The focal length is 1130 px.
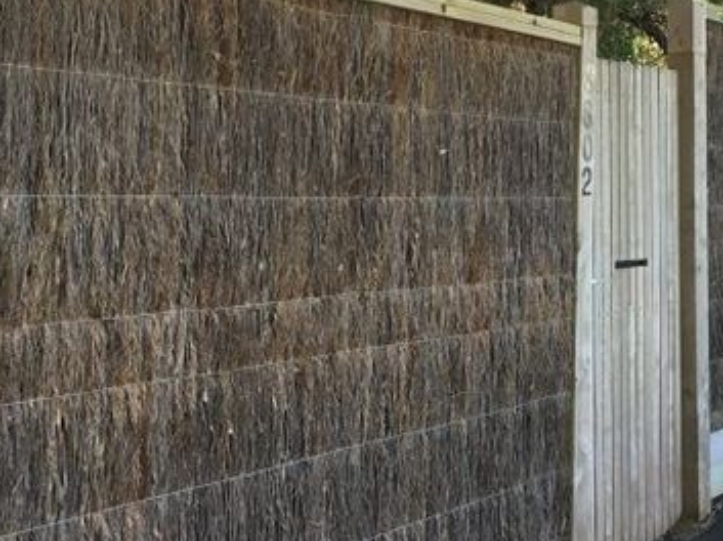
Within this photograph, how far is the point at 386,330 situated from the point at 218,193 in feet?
2.80

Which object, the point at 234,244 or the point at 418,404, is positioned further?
the point at 418,404

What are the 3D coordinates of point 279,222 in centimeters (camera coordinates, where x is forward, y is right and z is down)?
(320, -23, -14)

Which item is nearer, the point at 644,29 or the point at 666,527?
the point at 666,527

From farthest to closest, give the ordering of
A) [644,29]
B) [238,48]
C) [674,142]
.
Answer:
[644,29], [674,142], [238,48]

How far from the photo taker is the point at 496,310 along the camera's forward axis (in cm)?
412

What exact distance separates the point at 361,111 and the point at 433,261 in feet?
2.02

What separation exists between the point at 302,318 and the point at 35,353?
0.89 meters

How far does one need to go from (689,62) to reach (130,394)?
140 inches

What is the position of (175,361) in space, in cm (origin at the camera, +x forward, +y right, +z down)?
(295, -47, 23)

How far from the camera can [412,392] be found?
3.74 meters

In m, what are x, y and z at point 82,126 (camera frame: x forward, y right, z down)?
(2.67, -0.66, -0.34)

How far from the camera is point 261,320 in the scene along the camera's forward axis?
318cm

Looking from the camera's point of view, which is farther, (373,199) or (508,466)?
(508,466)

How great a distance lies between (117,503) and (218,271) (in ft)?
2.06

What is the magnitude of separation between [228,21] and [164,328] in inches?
32.8

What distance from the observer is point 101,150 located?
2.72 m

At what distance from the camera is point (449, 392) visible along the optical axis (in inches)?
154

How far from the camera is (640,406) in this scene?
5102 mm

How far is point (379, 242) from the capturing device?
356 centimetres

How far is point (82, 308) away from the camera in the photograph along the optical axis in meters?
2.71

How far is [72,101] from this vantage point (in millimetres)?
2644

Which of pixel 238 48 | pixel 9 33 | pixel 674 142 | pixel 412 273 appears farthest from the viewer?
pixel 674 142
